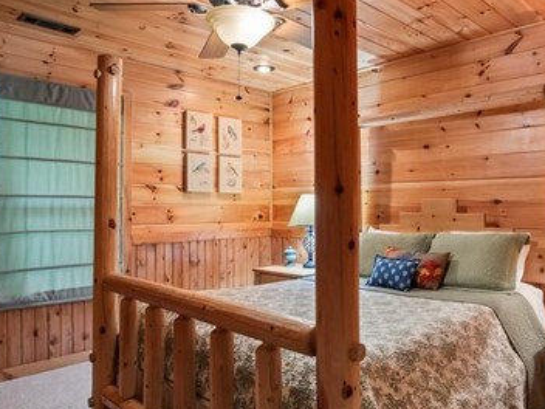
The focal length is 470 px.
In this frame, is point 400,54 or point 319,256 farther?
point 400,54

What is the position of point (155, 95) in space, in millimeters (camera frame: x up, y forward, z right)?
(932, 4122, -984)

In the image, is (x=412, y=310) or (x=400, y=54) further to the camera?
(x=400, y=54)

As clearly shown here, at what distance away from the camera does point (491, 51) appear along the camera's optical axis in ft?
10.5

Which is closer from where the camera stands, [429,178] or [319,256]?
[319,256]

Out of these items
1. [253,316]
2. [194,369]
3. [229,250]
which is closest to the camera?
[253,316]

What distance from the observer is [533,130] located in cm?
297

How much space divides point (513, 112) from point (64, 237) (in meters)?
3.34

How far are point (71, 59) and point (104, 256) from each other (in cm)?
192

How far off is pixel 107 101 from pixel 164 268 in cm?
196

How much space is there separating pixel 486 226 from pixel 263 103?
2603 millimetres

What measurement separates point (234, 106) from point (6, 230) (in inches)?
87.5

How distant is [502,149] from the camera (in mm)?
3128

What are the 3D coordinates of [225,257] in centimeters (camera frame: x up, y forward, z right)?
(-51, 458, -44)

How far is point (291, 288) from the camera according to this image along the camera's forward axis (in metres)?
2.74

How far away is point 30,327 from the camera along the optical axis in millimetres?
3530

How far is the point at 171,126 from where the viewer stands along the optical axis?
13.9ft

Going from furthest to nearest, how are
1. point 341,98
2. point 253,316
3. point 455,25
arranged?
point 455,25 → point 253,316 → point 341,98

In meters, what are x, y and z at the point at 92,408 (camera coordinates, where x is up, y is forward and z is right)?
(-1.05, 2.52, -0.92)

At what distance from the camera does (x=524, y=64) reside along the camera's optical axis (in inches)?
119

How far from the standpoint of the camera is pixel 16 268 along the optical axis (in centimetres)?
343

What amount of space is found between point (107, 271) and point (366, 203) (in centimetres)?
220

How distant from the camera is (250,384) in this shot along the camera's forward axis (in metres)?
1.74
